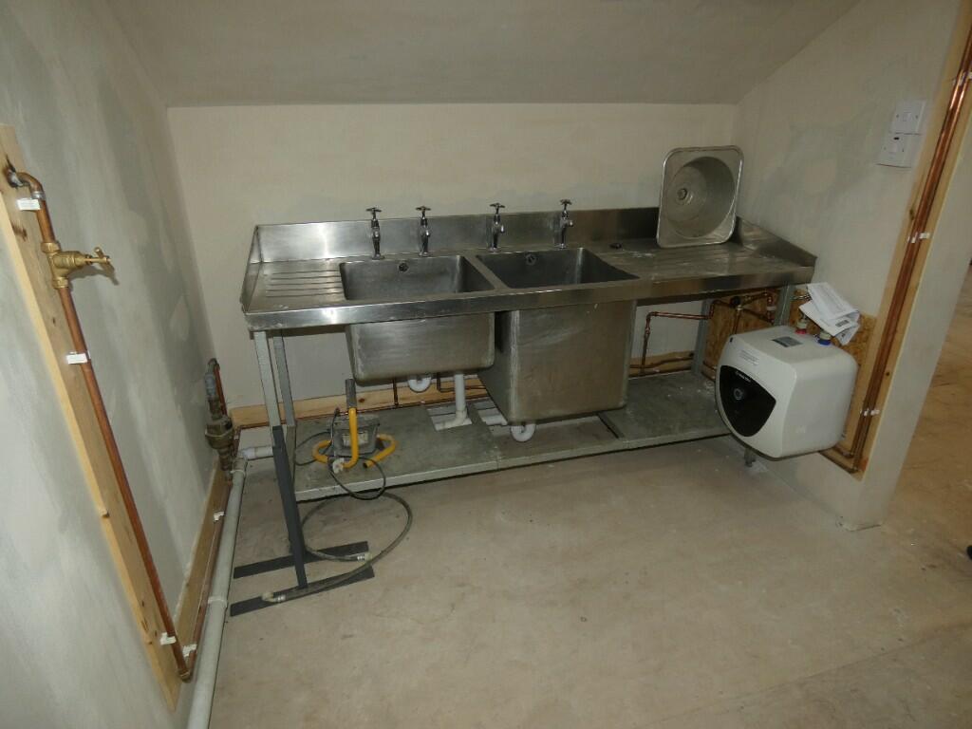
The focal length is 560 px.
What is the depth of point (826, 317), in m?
2.023
